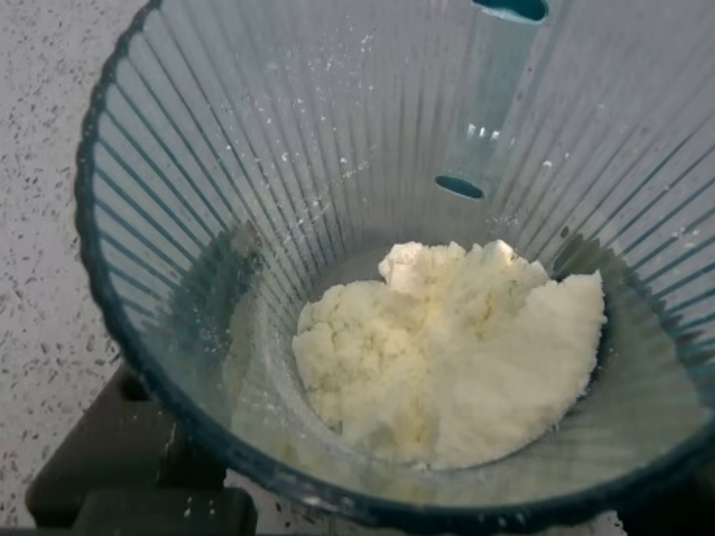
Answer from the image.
Judge whether pixel column 10, row 128 lies more than 10 cm away from the camera. yes
So how far away from us is pixel column 63, row 200 in this picture? A rough figure will do. Estimated at 22 cm.
What's the camera depth reading for pixel column 21, row 410? A rough figure will do. The depth is 17 cm.
Distance, pixel column 10, row 128 to pixel column 64, row 284? A rough figure will do. Somewhere around 10 cm.
From where this photo was taken, how far away is pixel column 61, row 189? A rough figure will do. Approximately 22 cm.
Distance of pixel column 69, row 74 from the lens? A rough figure will do. 26 cm.
